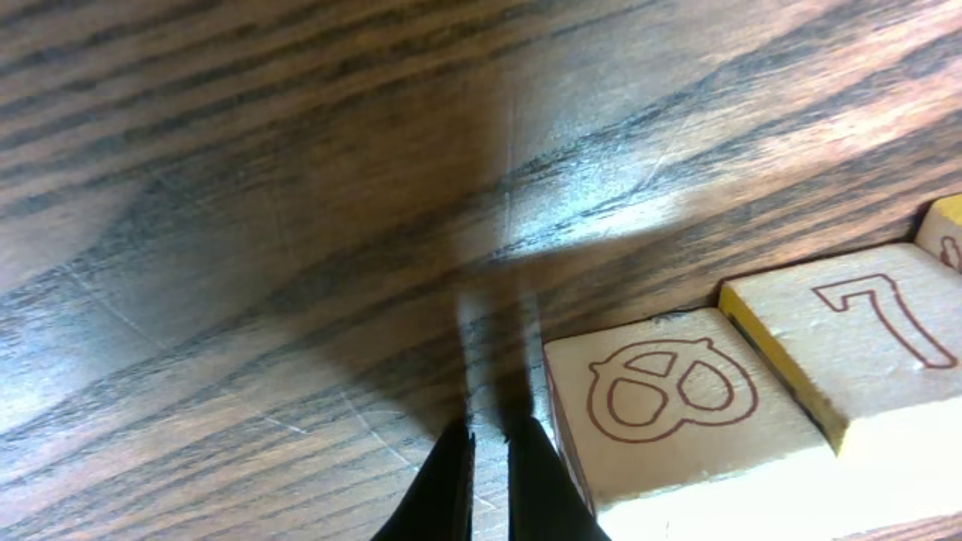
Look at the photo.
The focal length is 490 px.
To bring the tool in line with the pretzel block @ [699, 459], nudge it right.
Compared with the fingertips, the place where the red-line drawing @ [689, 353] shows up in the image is higher.
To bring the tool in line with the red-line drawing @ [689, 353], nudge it right.
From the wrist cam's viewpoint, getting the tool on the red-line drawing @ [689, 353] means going up.
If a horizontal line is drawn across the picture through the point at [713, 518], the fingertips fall above it.
